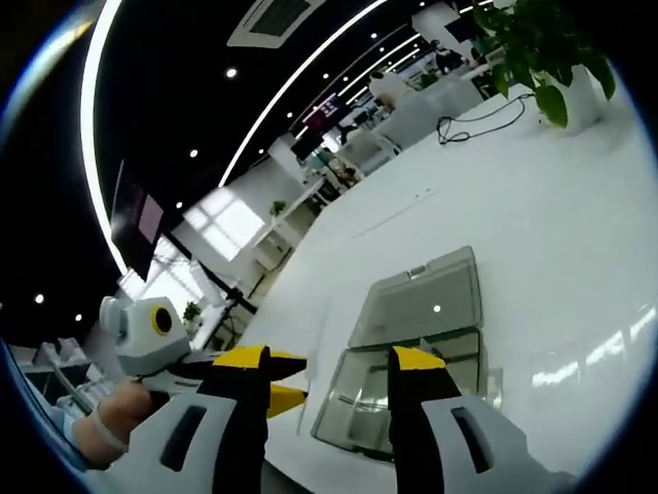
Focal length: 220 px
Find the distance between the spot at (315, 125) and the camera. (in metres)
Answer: Seen from the camera, the spot at (315, 125) lies at a depth of 2.46m.
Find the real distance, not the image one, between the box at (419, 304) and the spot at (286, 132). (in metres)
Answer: The distance of the box at (419, 304) from the spot at (286, 132) is about 6.40m.
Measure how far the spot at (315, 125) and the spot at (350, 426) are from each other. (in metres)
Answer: The distance separating the spot at (315, 125) and the spot at (350, 426) is roughly 2.92m.
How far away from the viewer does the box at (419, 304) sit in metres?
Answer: By my estimate, the box at (419, 304) is 0.24m from the camera.
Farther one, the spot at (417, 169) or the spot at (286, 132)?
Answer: Of the spot at (417, 169) and the spot at (286, 132), the more remote from the camera is the spot at (286, 132).
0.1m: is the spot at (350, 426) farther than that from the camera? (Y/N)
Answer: Y
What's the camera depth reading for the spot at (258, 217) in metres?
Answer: The estimated depth of the spot at (258, 217) from the camera is 5.45m.
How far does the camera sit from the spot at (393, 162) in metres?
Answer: The distance from the camera to the spot at (393, 162) is 0.94m.
